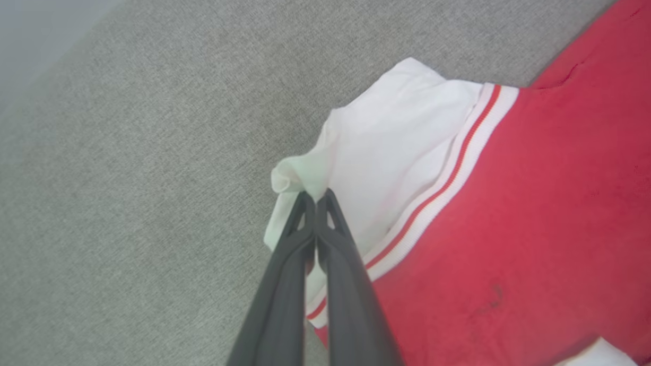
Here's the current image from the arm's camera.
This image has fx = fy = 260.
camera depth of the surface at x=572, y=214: 15 cm
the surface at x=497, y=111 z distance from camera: 15 cm
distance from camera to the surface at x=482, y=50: 15 cm
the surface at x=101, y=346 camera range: 16 cm
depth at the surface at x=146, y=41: 16 cm
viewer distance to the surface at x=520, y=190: 15 cm
